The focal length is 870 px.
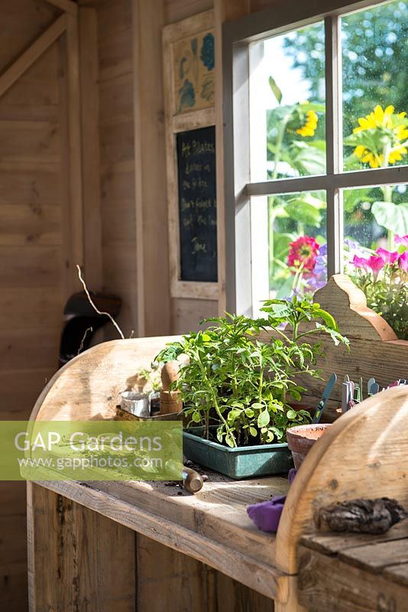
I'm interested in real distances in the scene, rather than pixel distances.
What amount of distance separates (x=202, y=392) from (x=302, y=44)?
120 cm

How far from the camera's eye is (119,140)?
11.8 feet

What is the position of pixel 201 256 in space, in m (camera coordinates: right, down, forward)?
(-0.01, -0.18, 3.12)

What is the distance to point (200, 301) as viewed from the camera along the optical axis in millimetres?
3164

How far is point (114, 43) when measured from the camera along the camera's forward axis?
359 cm

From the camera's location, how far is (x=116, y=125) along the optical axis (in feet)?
11.9

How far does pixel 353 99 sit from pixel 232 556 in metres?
1.40

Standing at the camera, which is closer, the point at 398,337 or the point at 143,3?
the point at 398,337

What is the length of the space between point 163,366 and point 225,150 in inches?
36.1

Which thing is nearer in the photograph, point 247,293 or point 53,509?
point 53,509

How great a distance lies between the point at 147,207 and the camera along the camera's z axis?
3.26 m

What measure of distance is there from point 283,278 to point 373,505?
1375mm

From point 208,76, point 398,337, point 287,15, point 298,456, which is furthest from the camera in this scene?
point 208,76

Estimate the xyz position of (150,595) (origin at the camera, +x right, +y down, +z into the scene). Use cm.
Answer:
(-15, 83, 249)

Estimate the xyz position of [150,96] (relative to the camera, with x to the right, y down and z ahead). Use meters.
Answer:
(-0.20, -0.78, 3.24)

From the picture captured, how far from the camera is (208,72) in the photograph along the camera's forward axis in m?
3.02

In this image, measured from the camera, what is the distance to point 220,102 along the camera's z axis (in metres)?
2.85

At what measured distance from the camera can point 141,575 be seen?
2461mm

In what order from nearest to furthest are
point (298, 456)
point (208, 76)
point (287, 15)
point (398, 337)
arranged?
1. point (298, 456)
2. point (398, 337)
3. point (287, 15)
4. point (208, 76)

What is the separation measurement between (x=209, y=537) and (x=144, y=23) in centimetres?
217

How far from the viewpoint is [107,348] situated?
93.2 inches

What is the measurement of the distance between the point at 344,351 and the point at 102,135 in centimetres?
201

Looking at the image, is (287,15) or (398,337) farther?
(287,15)
